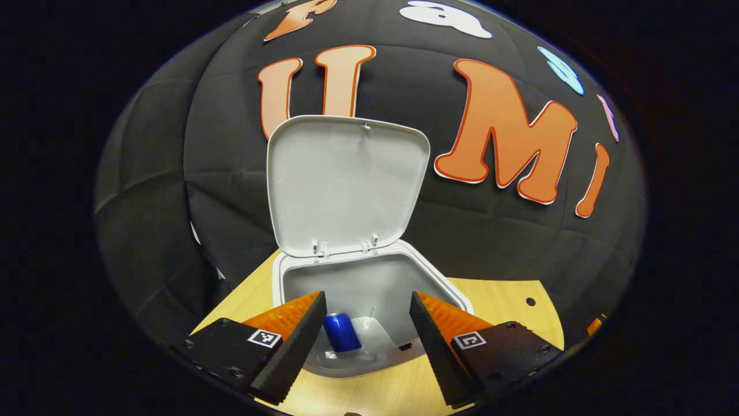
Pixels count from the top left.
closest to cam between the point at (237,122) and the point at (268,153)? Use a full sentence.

Between the point at (237,122) and the point at (268,153), the one more in the foreground is the point at (268,153).

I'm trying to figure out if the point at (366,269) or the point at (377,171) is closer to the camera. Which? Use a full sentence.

Of the point at (366,269) and the point at (377,171), nearest the camera position is the point at (377,171).

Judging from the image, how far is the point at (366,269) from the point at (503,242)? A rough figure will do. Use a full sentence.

The point at (503,242) lies at a distance from the point at (366,269) of about 392 millimeters.

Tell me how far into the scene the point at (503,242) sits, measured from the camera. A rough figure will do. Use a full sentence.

Looking through the camera, the point at (503,242) is about 410 millimeters away.

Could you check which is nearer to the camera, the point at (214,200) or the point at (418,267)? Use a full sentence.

Weighing the point at (214,200) against the point at (418,267) for camera distance, the nearer is the point at (418,267).

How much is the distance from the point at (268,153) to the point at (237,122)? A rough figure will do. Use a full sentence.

Taking depth into account, the point at (268,153) and the point at (237,122) are 413 millimeters apart.

